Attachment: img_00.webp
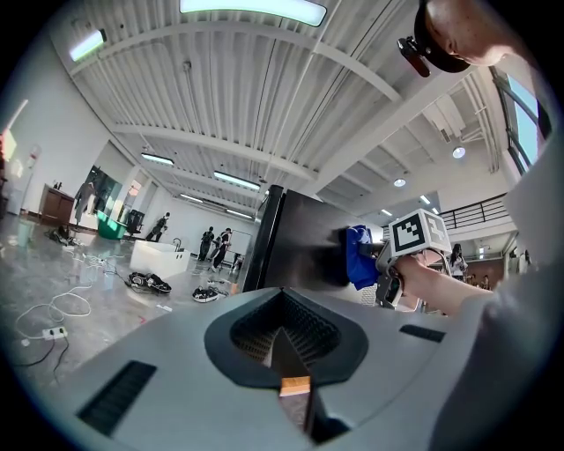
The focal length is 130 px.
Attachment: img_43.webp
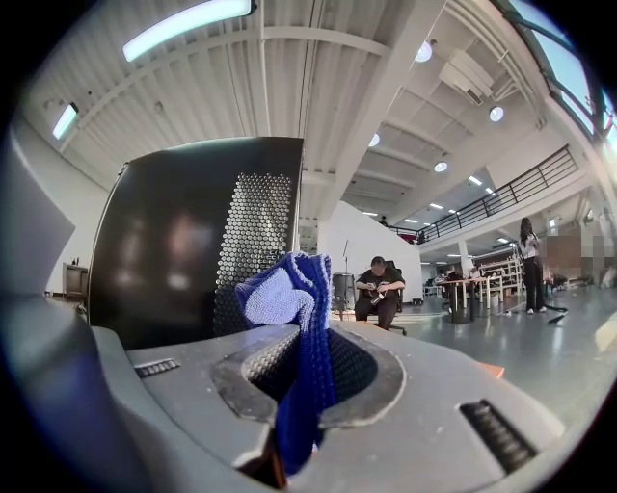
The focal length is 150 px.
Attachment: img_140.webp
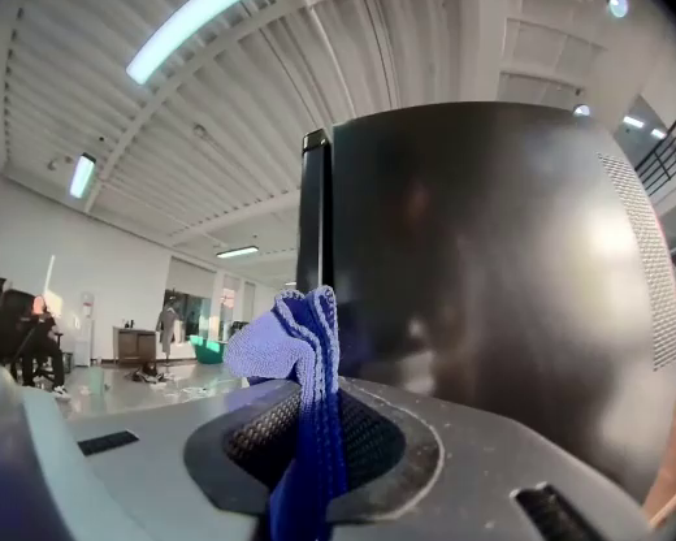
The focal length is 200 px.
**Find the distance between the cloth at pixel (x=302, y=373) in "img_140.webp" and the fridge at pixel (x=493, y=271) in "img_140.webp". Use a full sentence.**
The direct distance between the cloth at pixel (x=302, y=373) in "img_140.webp" and the fridge at pixel (x=493, y=271) in "img_140.webp" works out to 0.12 m.

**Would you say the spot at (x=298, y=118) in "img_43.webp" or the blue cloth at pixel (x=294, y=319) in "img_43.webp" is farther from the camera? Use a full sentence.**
Measured from the camera, the farther of the spot at (x=298, y=118) in "img_43.webp" and the blue cloth at pixel (x=294, y=319) in "img_43.webp" is the spot at (x=298, y=118) in "img_43.webp".

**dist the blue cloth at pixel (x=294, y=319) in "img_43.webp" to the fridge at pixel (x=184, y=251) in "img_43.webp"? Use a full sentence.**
Between the blue cloth at pixel (x=294, y=319) in "img_43.webp" and the fridge at pixel (x=184, y=251) in "img_43.webp", the distance is 0.13 m.

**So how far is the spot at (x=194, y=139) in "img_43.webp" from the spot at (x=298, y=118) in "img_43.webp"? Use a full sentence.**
The 3D distance between the spot at (x=194, y=139) in "img_43.webp" and the spot at (x=298, y=118) in "img_43.webp" comes to 1.58 m.

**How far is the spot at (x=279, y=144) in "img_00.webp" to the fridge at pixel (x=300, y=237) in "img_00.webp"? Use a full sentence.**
From the spot at (x=279, y=144) in "img_00.webp" to the fridge at pixel (x=300, y=237) in "img_00.webp" it is 2.37 m.

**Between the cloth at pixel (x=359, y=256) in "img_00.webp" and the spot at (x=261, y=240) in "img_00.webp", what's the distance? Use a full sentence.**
From the cloth at pixel (x=359, y=256) in "img_00.webp" to the spot at (x=261, y=240) in "img_00.webp" it is 0.23 m.

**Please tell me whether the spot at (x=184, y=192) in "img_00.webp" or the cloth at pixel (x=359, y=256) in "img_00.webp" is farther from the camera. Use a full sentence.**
Of the spot at (x=184, y=192) in "img_00.webp" and the cloth at pixel (x=359, y=256) in "img_00.webp", the one with the larger depth is the spot at (x=184, y=192) in "img_00.webp".

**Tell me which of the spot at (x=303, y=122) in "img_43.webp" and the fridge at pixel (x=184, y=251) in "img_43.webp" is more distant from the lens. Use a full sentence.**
Of the two, the spot at (x=303, y=122) in "img_43.webp" and the fridge at pixel (x=184, y=251) in "img_43.webp", the farther is the spot at (x=303, y=122) in "img_43.webp".

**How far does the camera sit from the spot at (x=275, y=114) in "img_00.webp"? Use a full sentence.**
The z-distance from the camera to the spot at (x=275, y=114) in "img_00.webp" is 1.62 m.

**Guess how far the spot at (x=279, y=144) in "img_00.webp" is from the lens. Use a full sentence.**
The spot at (x=279, y=144) in "img_00.webp" has a depth from the camera of 2.19 m.

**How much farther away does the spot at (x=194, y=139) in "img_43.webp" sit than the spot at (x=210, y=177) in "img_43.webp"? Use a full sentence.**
The extra depth of the spot at (x=194, y=139) in "img_43.webp" over the spot at (x=210, y=177) in "img_43.webp" is 1.35 m.

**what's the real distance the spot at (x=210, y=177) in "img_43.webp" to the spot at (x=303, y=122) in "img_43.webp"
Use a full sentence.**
The spot at (x=303, y=122) in "img_43.webp" lies at a distance from the spot at (x=210, y=177) in "img_43.webp" of about 2.01 m.

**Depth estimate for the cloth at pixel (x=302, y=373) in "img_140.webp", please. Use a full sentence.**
Relative to the camera, the cloth at pixel (x=302, y=373) in "img_140.webp" sits at a depth of 0.09 m.

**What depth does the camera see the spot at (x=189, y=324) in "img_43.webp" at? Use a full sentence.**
The spot at (x=189, y=324) in "img_43.webp" is at a depth of 0.10 m.

